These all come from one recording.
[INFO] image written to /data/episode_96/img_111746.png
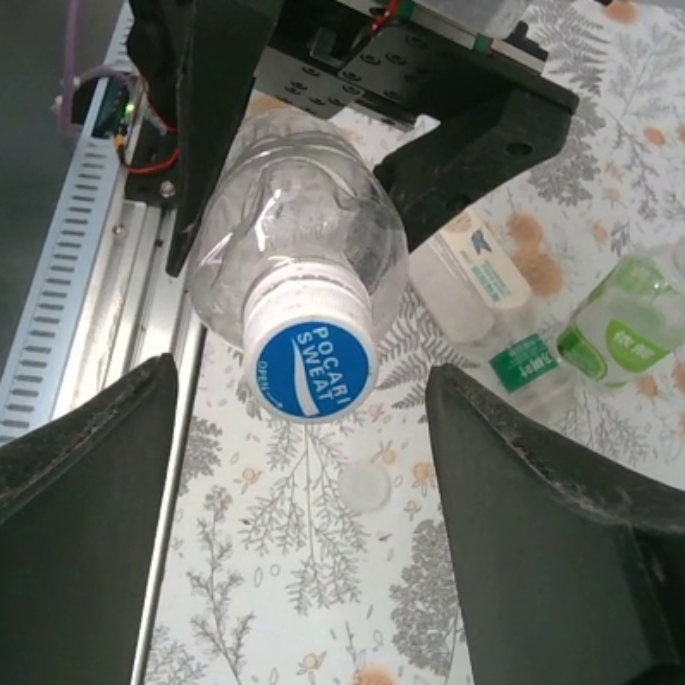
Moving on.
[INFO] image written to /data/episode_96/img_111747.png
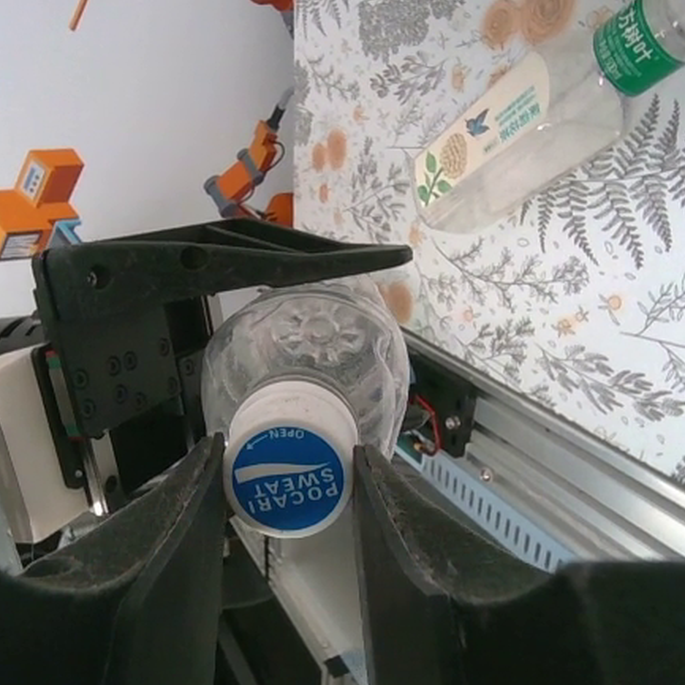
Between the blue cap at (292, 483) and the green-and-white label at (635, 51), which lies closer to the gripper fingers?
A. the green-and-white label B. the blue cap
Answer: B. the blue cap
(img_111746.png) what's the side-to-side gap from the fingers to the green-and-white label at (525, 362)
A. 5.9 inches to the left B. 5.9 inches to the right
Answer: B. 5.9 inches to the right
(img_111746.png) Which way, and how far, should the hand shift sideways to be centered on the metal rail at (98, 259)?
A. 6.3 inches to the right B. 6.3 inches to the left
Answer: B. 6.3 inches to the left
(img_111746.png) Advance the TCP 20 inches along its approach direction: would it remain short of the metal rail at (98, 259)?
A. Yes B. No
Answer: B. No
